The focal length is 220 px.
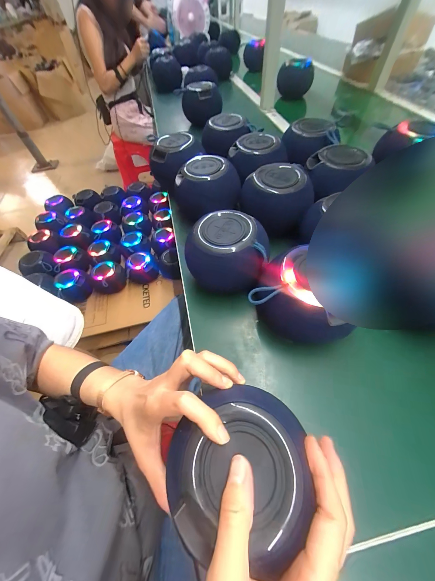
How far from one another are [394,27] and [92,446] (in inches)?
55.67

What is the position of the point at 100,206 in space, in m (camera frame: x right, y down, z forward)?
(-0.588, -0.420, 1.087)

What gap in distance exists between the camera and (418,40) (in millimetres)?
798

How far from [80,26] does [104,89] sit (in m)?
0.23

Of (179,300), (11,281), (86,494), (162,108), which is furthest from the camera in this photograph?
(162,108)

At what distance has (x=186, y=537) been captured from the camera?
0.528 ft

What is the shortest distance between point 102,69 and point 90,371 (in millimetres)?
1640

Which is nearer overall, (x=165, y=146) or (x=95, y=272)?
(x=165, y=146)

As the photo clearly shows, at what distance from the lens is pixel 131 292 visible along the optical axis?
0.87 metres

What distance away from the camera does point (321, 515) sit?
0.15 m

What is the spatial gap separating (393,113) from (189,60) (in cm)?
97.1

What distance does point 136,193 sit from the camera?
1.15m

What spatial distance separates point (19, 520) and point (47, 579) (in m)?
0.06

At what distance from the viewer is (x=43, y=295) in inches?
20.76

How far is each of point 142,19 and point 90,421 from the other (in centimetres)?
237.8

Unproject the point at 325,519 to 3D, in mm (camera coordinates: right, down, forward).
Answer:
(73, 154, 146)

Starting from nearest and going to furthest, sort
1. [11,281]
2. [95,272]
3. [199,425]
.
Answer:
[199,425] < [11,281] < [95,272]

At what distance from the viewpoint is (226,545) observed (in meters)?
0.14

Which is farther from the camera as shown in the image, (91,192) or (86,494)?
(91,192)

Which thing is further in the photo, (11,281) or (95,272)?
(95,272)

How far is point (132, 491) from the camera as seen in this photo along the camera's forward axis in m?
0.31

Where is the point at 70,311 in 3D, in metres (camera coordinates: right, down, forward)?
(-0.387, 0.054, 0.570)

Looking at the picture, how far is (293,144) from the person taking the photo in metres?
0.46
